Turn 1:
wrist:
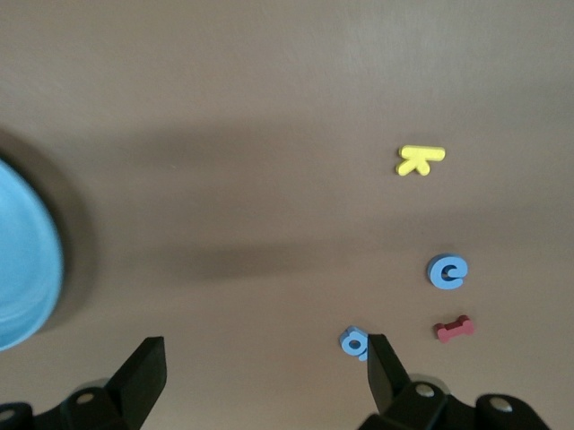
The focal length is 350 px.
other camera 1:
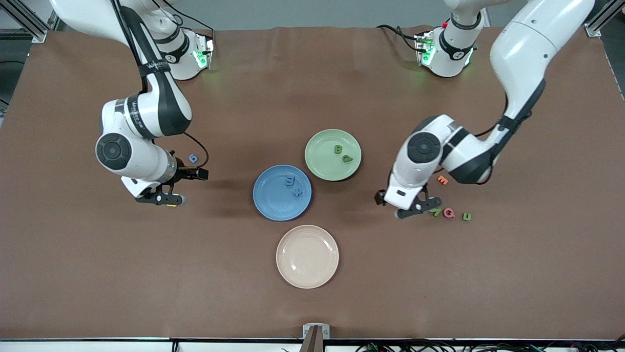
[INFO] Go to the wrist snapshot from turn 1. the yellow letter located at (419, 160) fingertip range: 7.1 in
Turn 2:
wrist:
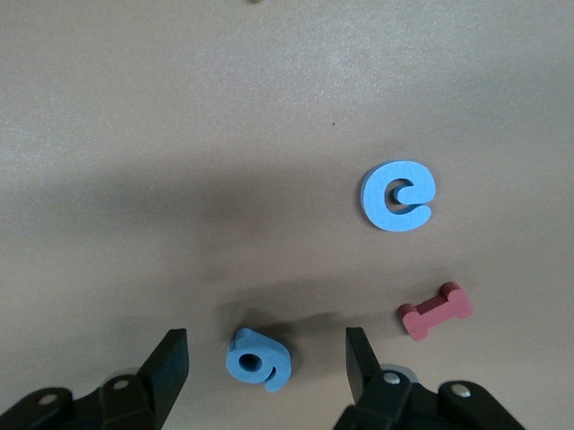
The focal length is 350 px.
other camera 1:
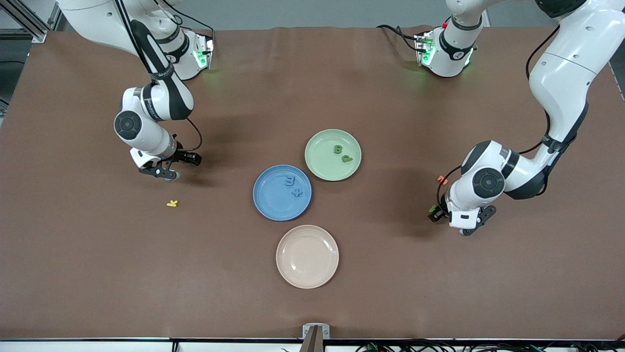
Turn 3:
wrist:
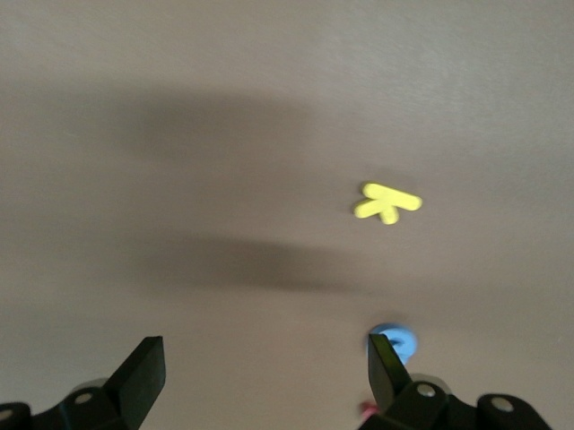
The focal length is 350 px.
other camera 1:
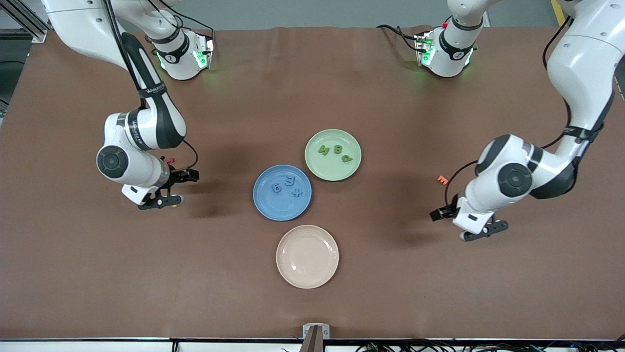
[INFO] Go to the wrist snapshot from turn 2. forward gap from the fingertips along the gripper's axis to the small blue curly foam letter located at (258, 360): 0.4 in
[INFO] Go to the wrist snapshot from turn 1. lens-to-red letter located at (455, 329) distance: 12.3 in
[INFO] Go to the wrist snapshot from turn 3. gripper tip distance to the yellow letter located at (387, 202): 4.1 in
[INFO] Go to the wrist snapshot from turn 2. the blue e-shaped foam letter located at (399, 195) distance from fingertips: 3.6 in
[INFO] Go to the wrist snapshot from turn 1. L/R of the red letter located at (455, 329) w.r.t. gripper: Right
